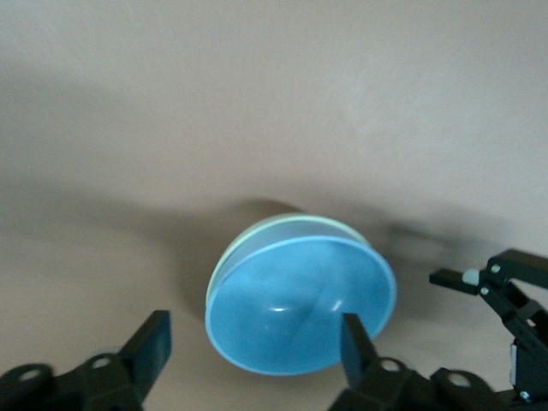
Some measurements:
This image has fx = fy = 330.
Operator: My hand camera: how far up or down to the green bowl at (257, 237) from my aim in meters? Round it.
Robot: I'd say 0.04 meters up.
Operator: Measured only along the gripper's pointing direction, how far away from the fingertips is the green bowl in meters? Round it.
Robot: I'd say 0.05 meters.
